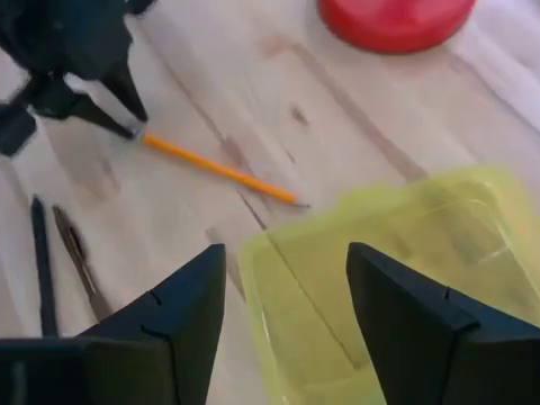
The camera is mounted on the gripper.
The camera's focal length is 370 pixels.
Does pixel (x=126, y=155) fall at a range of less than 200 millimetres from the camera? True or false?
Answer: False.
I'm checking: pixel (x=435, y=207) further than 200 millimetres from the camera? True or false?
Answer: True.
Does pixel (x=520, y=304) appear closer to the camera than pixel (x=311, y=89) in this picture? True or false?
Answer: True.
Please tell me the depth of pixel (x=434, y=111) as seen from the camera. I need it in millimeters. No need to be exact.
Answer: 321 millimetres or so.
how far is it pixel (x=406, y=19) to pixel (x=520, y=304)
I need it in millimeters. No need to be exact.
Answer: My estimate is 249 millimetres.
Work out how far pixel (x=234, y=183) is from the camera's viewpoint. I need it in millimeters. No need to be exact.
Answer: Somewhere near 327 millimetres.
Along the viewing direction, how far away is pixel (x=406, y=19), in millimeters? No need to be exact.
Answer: About 323 millimetres from the camera.
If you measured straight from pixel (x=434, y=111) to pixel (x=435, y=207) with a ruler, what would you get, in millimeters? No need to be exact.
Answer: roughly 87 millimetres
